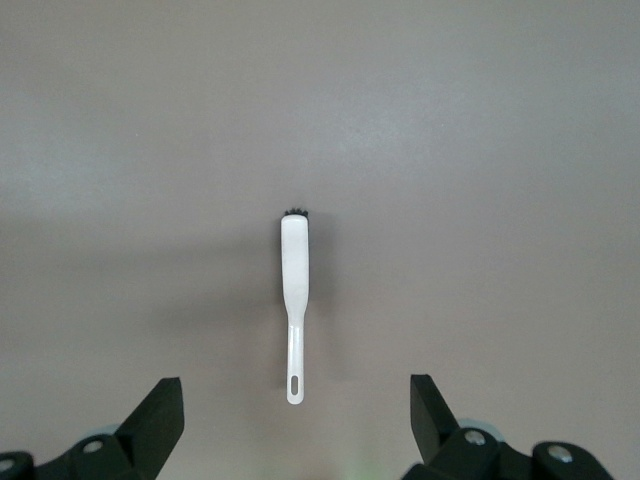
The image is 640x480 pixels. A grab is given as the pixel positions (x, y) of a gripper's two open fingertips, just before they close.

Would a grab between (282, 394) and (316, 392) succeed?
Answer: No

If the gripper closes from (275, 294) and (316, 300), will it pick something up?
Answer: Yes

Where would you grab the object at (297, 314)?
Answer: [[279, 303], [314, 302]]

